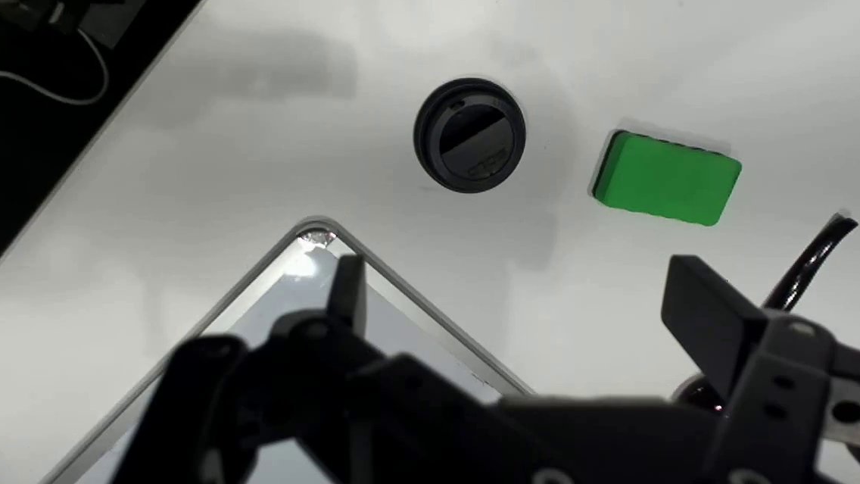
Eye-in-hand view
Query: How far off is the green block from whoever took this picture?
[A] 41.1 centimetres [B] 70.5 centimetres
Result: A
Query: What would you say the width of the green block is?
[A] 2.5 centimetres [B] 5.5 centimetres
Result: B
